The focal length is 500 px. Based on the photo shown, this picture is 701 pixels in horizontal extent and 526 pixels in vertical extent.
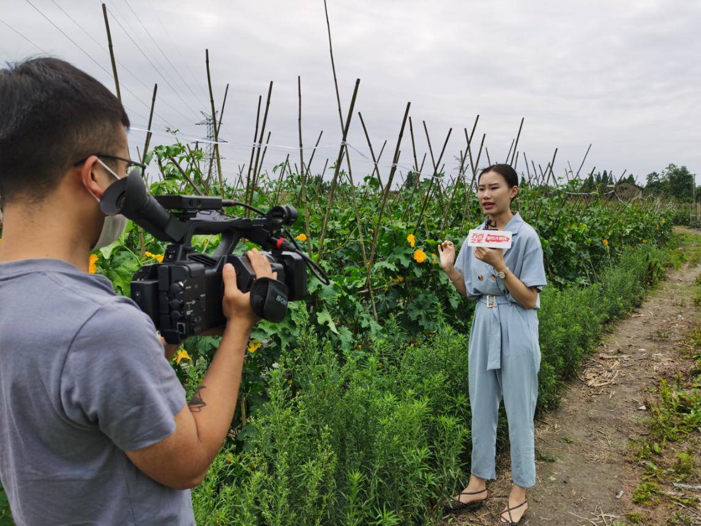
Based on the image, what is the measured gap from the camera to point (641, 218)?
1327 centimetres

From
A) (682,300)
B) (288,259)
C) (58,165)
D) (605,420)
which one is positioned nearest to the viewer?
(58,165)

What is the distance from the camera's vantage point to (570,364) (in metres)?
4.66

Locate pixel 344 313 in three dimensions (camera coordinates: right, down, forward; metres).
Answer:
(-0.04, 0.35, 3.48)

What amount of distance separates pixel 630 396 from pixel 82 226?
4785 mm

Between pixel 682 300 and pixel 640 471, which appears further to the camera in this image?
pixel 682 300

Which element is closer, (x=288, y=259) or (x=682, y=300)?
(x=288, y=259)

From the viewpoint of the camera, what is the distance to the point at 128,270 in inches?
83.4

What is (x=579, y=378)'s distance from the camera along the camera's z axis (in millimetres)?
4742

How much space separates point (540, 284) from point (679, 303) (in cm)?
691

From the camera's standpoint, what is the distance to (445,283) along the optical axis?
4.14 meters

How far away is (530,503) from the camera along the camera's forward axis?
9.35ft

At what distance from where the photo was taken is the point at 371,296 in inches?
149

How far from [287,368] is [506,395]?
1167 millimetres

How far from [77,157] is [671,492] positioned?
11.7 feet

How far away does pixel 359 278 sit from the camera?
3.47 metres

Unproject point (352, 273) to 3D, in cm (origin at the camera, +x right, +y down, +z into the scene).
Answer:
(1, 7, 352)

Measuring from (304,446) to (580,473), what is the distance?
2.07m

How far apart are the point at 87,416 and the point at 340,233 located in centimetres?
390

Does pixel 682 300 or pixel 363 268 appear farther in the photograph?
pixel 682 300

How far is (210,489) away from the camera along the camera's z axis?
63.9 inches

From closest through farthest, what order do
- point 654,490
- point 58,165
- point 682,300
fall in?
point 58,165 < point 654,490 < point 682,300

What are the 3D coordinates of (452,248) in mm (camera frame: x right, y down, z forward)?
(586, -81, 2879)
